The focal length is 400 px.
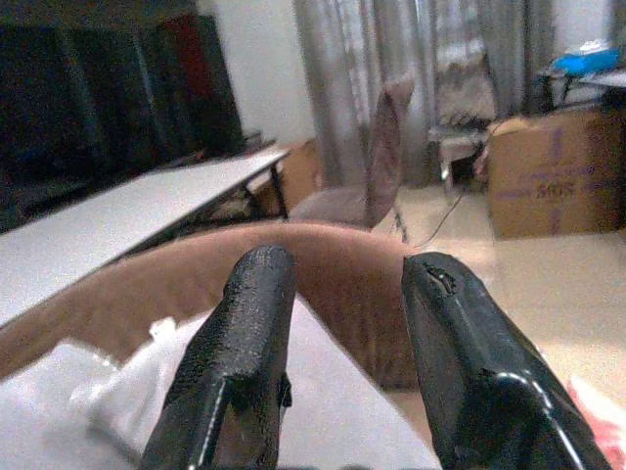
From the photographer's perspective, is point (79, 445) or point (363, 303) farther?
point (363, 303)

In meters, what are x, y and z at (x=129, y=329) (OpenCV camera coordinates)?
(-0.286, 0.146, 0.597)

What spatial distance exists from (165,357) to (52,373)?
0.416 feet

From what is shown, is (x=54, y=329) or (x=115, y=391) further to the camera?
(x=54, y=329)

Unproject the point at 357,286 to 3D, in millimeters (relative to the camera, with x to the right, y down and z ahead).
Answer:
(71, 98, 729)

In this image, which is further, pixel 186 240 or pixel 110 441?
pixel 186 240

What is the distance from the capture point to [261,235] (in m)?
0.784

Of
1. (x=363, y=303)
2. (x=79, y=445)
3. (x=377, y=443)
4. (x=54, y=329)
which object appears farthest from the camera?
(x=363, y=303)

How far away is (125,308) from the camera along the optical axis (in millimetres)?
611

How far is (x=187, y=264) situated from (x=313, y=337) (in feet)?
1.103

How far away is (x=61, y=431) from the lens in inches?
11.82

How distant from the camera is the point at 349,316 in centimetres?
72.8

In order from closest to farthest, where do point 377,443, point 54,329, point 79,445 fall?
point 79,445
point 377,443
point 54,329

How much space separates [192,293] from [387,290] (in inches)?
13.43

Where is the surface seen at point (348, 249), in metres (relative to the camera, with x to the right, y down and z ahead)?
(0.057, 0.031, 0.755)

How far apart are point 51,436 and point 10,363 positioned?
0.946 feet

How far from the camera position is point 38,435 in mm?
295

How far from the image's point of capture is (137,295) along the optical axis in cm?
63.2

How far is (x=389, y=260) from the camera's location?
73.7 cm

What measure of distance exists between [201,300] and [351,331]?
0.274m

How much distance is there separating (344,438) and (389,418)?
0.086 metres

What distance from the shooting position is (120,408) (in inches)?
11.93

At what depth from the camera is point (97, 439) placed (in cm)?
30.1
